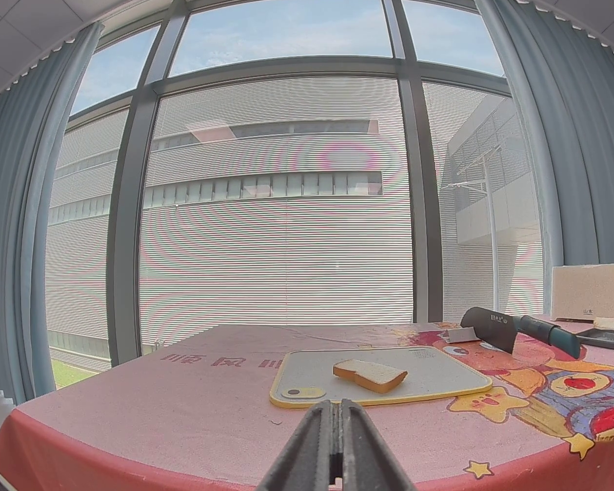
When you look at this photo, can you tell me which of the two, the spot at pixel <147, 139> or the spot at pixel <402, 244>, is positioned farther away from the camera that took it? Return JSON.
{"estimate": "spot at pixel <147, 139>"}
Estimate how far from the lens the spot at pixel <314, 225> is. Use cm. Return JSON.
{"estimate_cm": 113.3}
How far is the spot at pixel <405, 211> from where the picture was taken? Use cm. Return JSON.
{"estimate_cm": 109.7}
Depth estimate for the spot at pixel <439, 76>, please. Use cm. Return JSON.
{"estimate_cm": 114.3}
